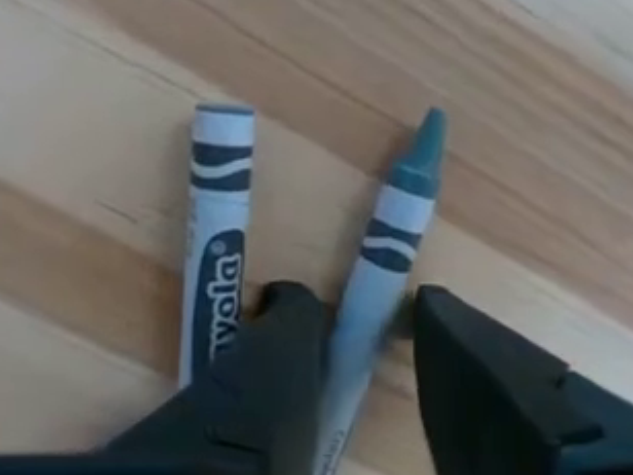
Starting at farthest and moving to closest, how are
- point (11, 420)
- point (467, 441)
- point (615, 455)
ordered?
point (11, 420), point (467, 441), point (615, 455)

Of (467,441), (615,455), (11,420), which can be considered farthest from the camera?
(11,420)

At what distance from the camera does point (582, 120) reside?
0.356ft

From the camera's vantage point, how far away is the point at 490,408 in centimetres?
7.4

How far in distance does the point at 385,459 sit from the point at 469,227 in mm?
44

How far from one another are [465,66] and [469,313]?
3.8 centimetres

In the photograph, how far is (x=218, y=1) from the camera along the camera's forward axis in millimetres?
94

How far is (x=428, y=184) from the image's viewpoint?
0.103 m

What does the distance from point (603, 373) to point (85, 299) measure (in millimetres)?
91

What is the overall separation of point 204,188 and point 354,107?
0.026m

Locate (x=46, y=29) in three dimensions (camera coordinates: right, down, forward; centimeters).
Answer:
(-3.8, -2.9, 9.1)

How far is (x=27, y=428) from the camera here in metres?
0.106

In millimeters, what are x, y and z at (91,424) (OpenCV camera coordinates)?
(-36, 30, 108)

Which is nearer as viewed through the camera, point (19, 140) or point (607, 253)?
point (19, 140)

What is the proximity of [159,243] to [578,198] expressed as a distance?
6.9cm

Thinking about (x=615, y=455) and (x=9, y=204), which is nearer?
(x=615, y=455)

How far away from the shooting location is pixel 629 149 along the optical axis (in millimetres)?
111

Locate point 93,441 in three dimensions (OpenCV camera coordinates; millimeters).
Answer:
(-36, 32, 108)

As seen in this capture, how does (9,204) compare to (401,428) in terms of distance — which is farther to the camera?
(401,428)

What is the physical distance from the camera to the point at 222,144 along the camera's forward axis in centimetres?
9.2

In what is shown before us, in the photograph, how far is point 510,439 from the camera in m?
0.069

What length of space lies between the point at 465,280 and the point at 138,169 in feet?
0.184

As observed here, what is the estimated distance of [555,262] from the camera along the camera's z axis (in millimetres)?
115
